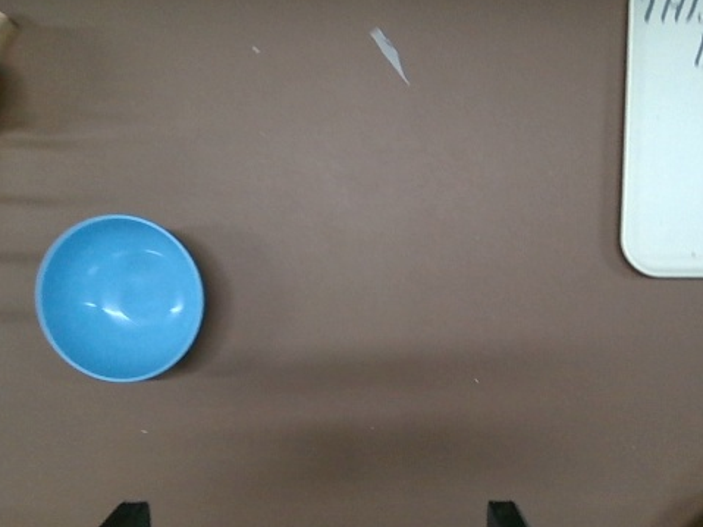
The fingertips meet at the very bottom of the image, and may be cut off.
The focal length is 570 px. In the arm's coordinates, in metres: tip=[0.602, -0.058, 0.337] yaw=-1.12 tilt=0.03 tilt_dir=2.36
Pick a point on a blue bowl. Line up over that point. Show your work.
Blue bowl: at (119, 285)
Spot straight below the gripper: (357, 331)
Offset right in the image ≈ -0.205 m
Offset up in the image ≈ 0.045 m
Image right, in the arm's axes = (cos(yaw), sin(yaw)) = (cos(-1.12), sin(-1.12)) = (0.436, -0.900)
Image up, in the arm's axes = (-sin(yaw), cos(yaw)) = (0.900, 0.436)
Move = offset right × image right + offset up × image up = -0.205 × (0.436, -0.900) + 0.045 × (0.900, 0.436) = (-0.049, 0.204) m
New position = tip + move = (0.602, -0.058) + (-0.049, 0.204) = (0.553, 0.146) m
Length of the move = √((-0.049)² + 0.204²) = 0.210 m
Lined up before moving (within 0.02 m)? 0.210 ≥ 0.02, so no
